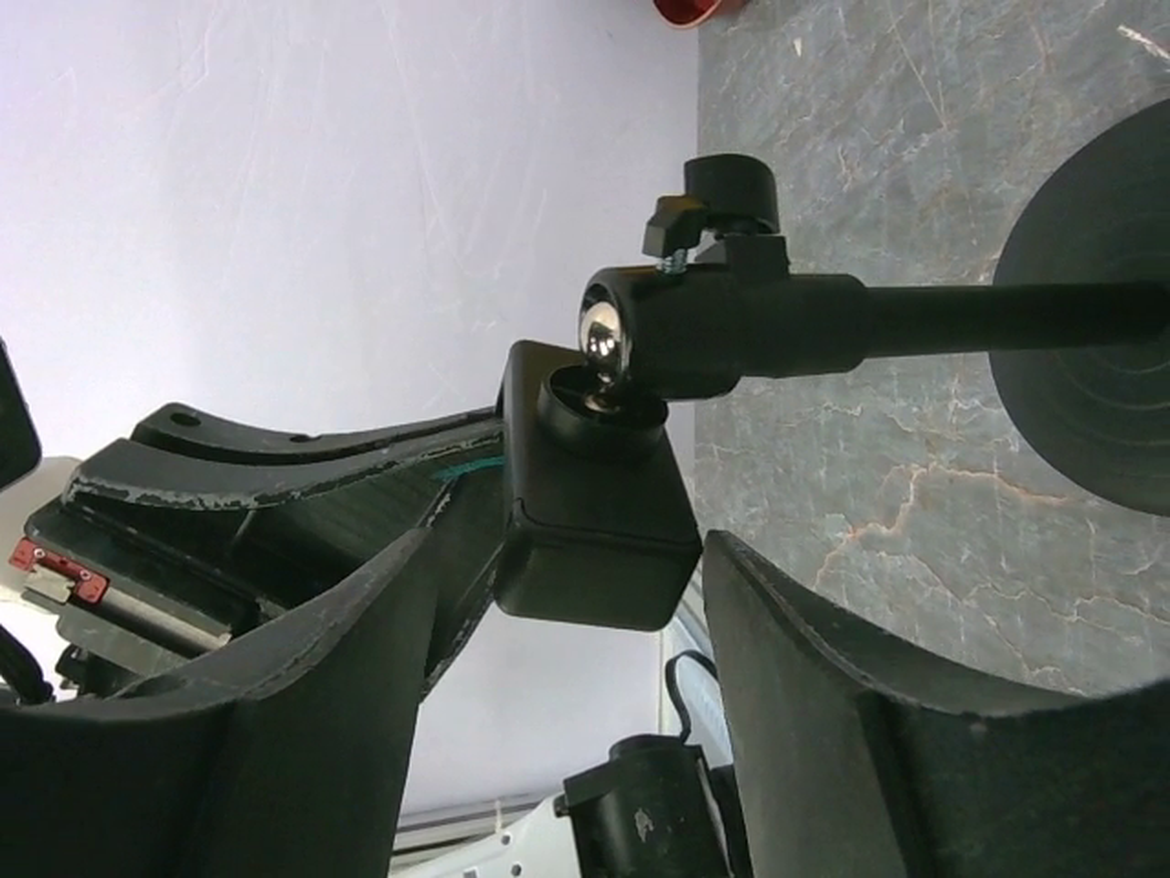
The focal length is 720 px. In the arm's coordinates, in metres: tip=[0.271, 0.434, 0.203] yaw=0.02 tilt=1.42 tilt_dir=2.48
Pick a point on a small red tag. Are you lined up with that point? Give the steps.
Small red tag: at (53, 566)
Going straight down, the gripper lands: right of the picture
Error right in the picture ≈ -0.030 m
Error up in the picture ≈ -0.008 m
Picture right, in the arm's axes = (cos(yaw), sin(yaw)) = (cos(0.02), sin(0.02)) = (1.000, 0.020)
Picture up, in the arm's axes = (-sin(yaw), cos(yaw)) = (-0.020, 1.000)
Move = error right × picture right + error up × picture up = -0.030 × (1.000, 0.020) + (-0.008) × (-0.020, 1.000) = (-0.030, -0.009) m
New position = tip + move = (0.271, 0.434) + (-0.030, -0.009) = (0.241, 0.425) m
Distance to move = √((-0.030)² + (-0.009)²) = 0.031 m
Lined up (within 0.02 m)? 0.031 ≥ 0.02, so no
